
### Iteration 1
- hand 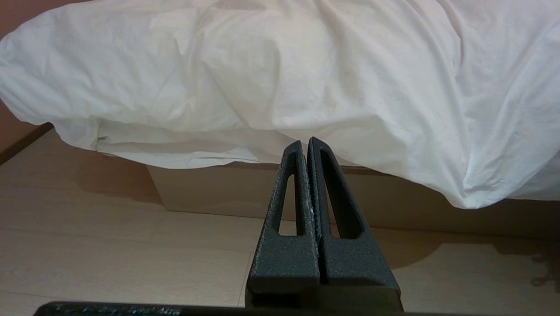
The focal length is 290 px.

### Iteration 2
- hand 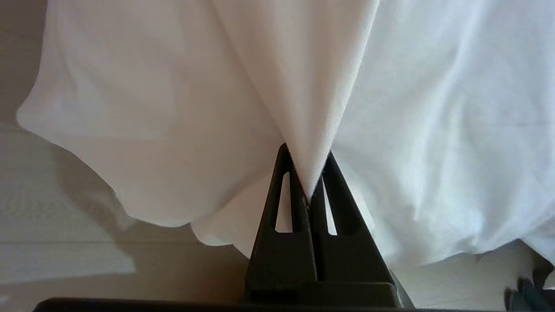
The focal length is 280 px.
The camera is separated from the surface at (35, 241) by 488 millimetres.
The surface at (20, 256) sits 476 millimetres from the camera.
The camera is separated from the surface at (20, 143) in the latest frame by 497 millimetres.
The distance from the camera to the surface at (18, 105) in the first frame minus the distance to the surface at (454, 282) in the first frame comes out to -141 millimetres.
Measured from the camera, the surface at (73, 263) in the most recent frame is 510 millimetres away.
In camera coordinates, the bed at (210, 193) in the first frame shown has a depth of 884 millimetres.
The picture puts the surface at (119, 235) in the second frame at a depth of 553 millimetres.
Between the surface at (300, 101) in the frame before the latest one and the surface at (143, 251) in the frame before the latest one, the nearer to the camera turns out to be the surface at (300, 101) in the frame before the latest one.
